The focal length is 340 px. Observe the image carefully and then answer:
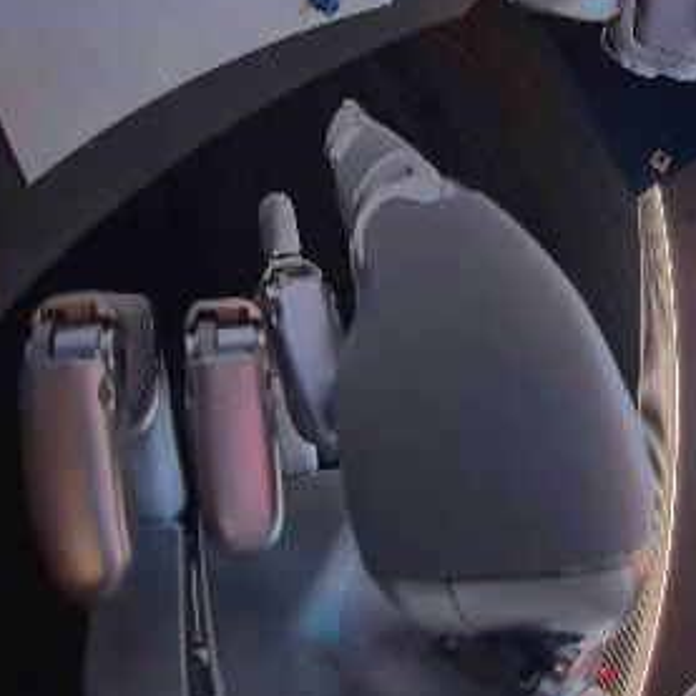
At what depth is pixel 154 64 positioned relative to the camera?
152mm

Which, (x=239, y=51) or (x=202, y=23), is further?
(x=239, y=51)

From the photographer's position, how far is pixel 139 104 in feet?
0.550

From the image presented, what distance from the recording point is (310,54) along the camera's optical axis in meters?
0.298

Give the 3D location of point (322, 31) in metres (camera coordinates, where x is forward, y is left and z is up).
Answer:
(0.276, 0.029, 0.252)

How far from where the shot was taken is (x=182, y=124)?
0.232m

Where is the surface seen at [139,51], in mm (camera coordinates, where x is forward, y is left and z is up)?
(136, 119, 124)

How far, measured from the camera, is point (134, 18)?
116 mm

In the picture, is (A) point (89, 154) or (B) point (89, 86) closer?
(B) point (89, 86)

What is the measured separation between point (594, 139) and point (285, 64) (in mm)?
2232

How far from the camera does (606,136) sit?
173.6 centimetres

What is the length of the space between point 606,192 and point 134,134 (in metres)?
2.214

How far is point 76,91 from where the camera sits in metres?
0.121

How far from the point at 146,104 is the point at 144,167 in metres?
0.063

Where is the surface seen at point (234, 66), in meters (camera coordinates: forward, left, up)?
(0.225, 0.096, 0.178)

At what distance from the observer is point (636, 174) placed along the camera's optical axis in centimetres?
180.3

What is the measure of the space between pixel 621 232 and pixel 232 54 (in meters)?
2.188

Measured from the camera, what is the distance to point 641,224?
1.727m

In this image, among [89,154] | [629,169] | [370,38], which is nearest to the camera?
[89,154]

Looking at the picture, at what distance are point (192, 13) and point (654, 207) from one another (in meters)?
2.805

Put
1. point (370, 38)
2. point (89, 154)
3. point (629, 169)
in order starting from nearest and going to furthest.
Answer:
1. point (89, 154)
2. point (370, 38)
3. point (629, 169)

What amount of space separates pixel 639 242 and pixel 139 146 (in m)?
2.578
